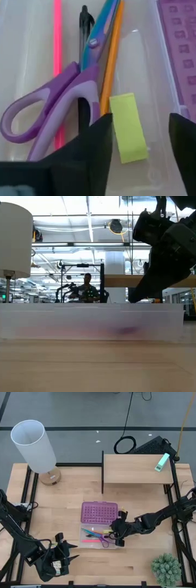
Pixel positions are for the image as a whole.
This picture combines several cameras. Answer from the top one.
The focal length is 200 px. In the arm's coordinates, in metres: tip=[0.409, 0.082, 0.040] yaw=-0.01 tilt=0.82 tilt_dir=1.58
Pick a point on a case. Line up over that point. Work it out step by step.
Case: pixel (16, 56)
Where the gripper would land: (137, 137)
Offset right in the image ≈ -0.106 m
Offset up in the image ≈ 0.071 m
Image right, in the arm's axes = (cos(yaw), sin(yaw)) = (cos(-0.01), sin(-0.01)) = (1.000, -0.010)
Image up, in the arm's axes = (-sin(yaw), cos(yaw)) = (0.010, 1.000)
Move = offset right × image right + offset up × image up = -0.106 × (1.000, -0.010) + 0.071 × (0.010, 1.000) = (-0.105, 0.072) m
Goal = tip + move = (0.409, 0.082) + (-0.105, 0.072) = (0.304, 0.154) m
Length of the move = √((-0.105)² + 0.072²) = 0.127 m
Lined up to begin with (within 0.02 m)? 0.127 ≥ 0.02, so no
